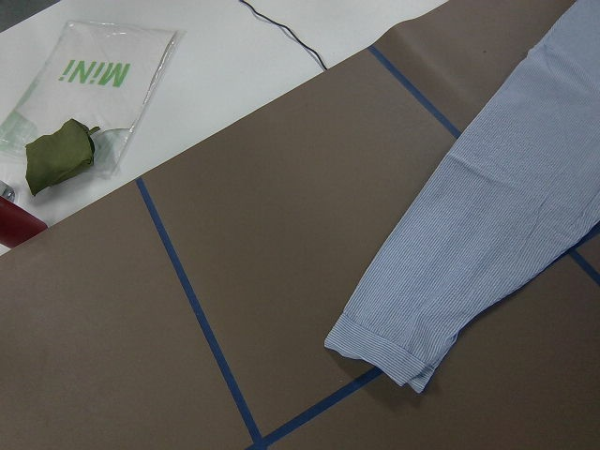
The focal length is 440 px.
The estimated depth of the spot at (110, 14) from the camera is 97.1 cm.
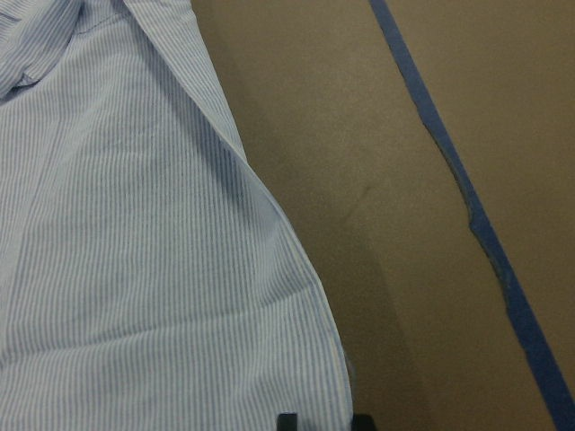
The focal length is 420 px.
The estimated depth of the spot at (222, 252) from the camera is 20.7 cm.
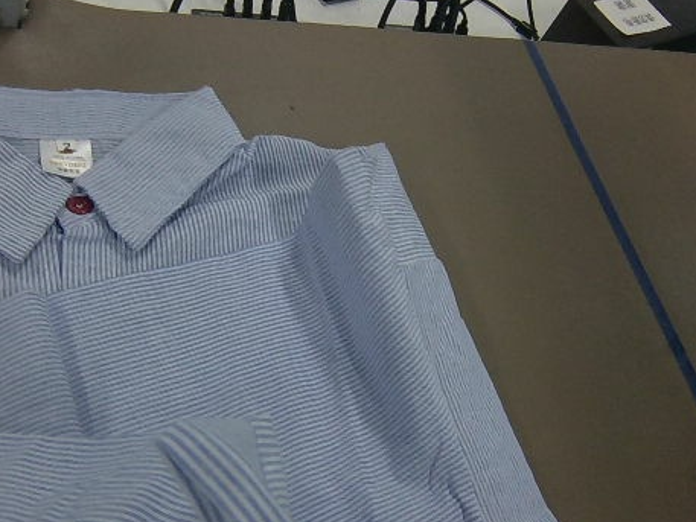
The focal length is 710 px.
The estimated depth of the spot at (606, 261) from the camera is 46.9 cm.
